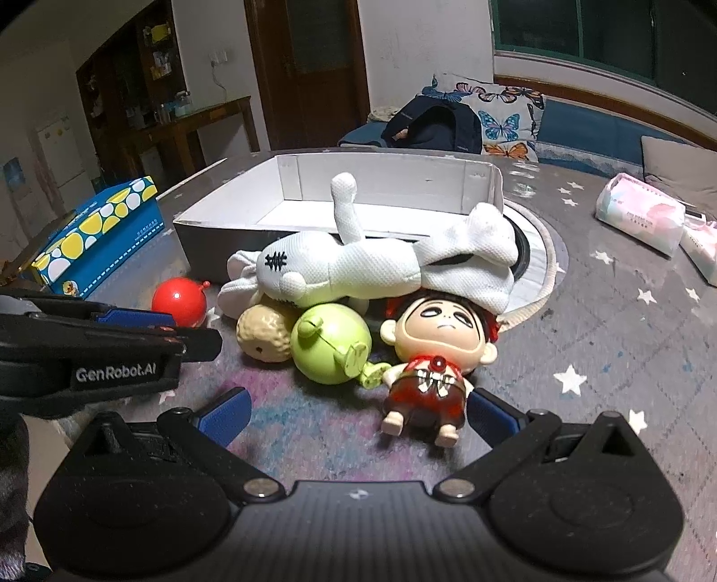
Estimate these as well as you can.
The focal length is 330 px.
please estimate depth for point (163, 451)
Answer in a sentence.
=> That's 7.5 centimeters.
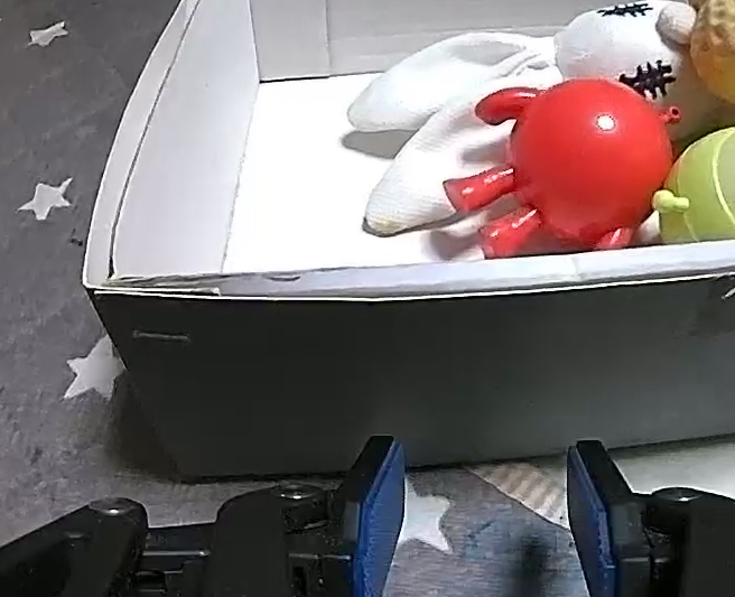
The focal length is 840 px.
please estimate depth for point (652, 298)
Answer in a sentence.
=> That's 15.5 centimeters.
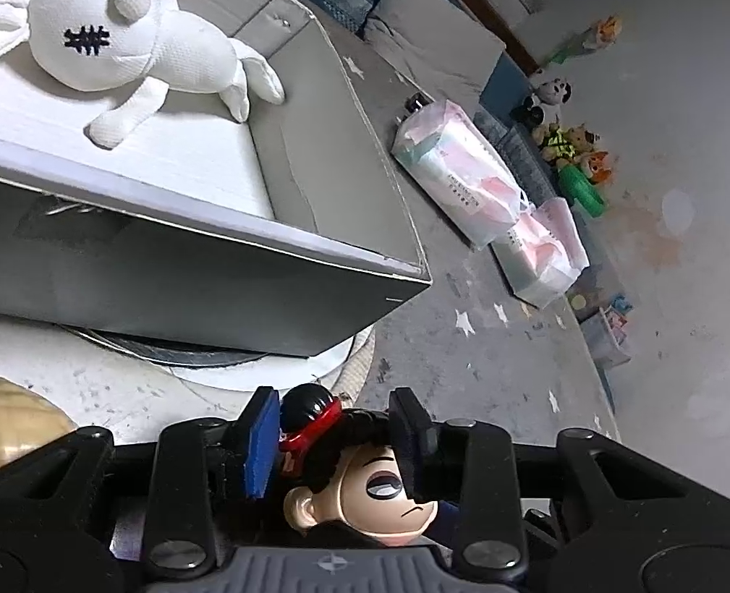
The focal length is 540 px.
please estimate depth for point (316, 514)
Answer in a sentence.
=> That's 15.3 centimeters.
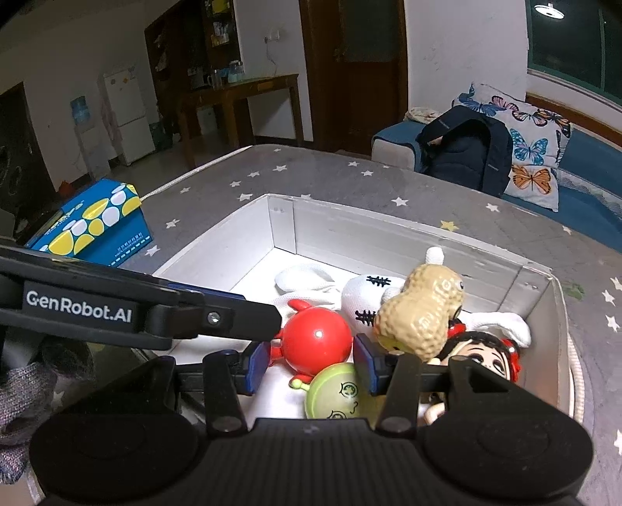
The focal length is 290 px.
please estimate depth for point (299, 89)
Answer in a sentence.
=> That's 209.3 centimeters.
